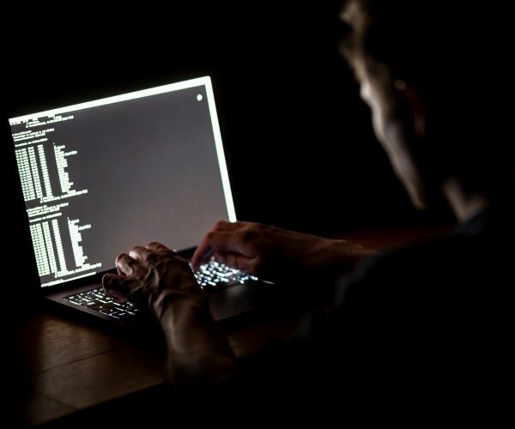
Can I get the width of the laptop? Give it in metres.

About 0.33 meters.

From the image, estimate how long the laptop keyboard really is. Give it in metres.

About 0.23 meters.

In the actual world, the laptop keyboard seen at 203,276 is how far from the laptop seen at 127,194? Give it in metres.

About 0.16 meters.

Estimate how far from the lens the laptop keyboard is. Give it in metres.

About 1.45 meters.

